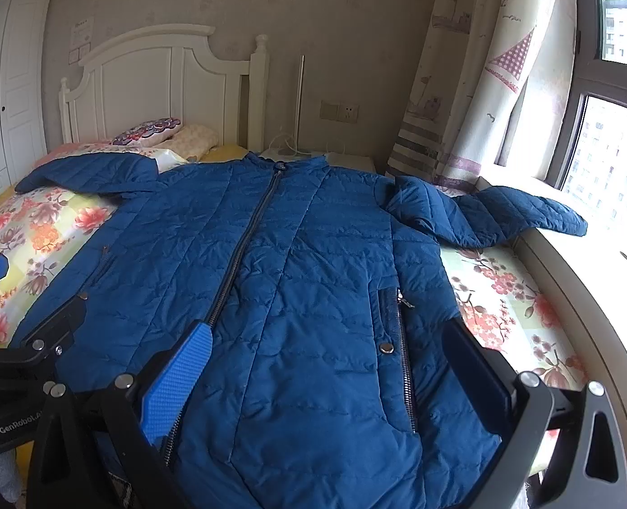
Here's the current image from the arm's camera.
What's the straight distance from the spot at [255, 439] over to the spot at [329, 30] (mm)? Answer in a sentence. A string stretched from the spot at [255, 439] to the spot at [329, 30] would measure 1351 mm.
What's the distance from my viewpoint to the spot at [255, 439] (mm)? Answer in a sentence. From the lens, the spot at [255, 439] is about 156 mm away.
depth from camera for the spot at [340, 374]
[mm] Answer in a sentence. From where the picture was taken, the spot at [340, 374] is about 213 mm away.
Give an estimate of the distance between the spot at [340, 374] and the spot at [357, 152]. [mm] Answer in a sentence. A straight line from the spot at [340, 374] to the spot at [357, 152] would be 1214 mm long.
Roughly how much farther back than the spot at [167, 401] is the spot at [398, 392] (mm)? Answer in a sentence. The offset in depth of the spot at [398, 392] relative to the spot at [167, 401] is 138 mm.
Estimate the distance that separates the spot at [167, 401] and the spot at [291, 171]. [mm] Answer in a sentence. The distance of the spot at [167, 401] from the spot at [291, 171] is about 538 mm.
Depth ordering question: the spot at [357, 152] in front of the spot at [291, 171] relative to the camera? no
